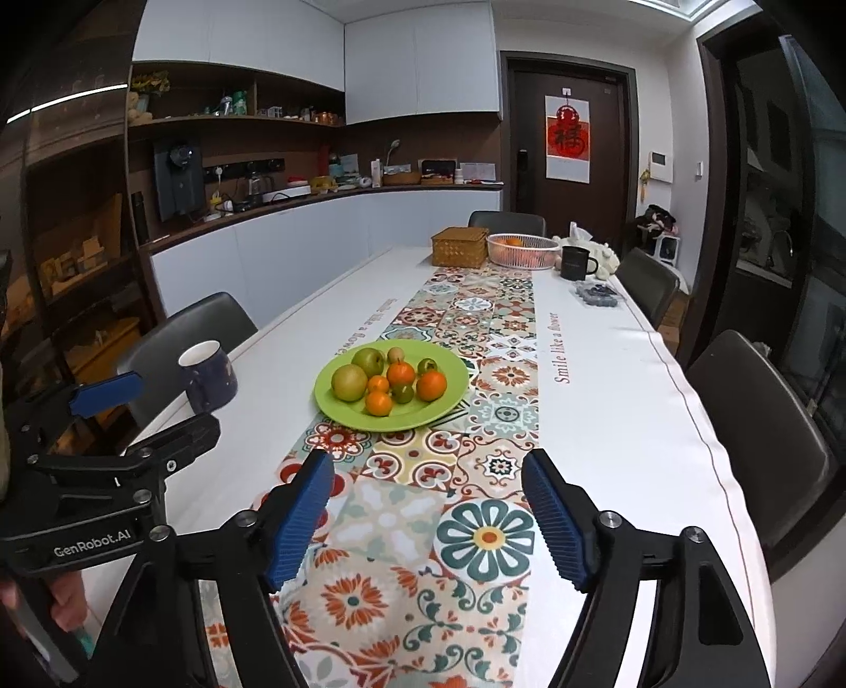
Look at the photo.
Which half of the frame is the better place to drop a tool that must not touch the dark blue mug at (210, 378), right or left? Answer in JSON. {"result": "right"}
To line the green fruit at (348, 380) up vertically with the dark blue mug at (210, 378) in the picture, must the green fruit at (348, 380) slide to the right? Answer in JSON. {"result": "no"}
